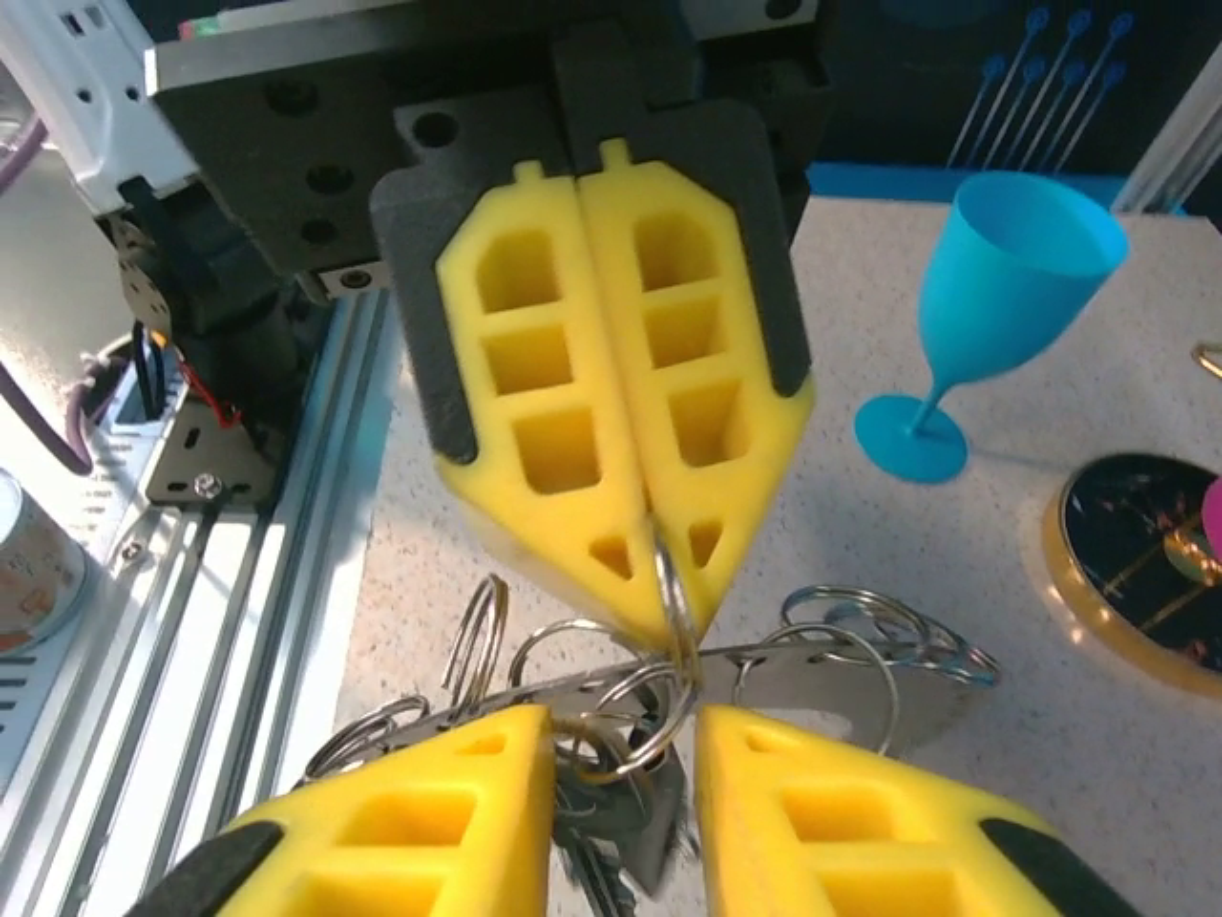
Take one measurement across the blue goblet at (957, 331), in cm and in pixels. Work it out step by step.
Physical span ≈ 18.3 cm
Endpoints: (865, 451), (1068, 188)
Span in pixels = √((1068 - 865)² + (451 - 188)²) = 332 px
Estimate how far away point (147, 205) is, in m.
0.338
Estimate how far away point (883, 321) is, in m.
0.563
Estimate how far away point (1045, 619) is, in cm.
41.7
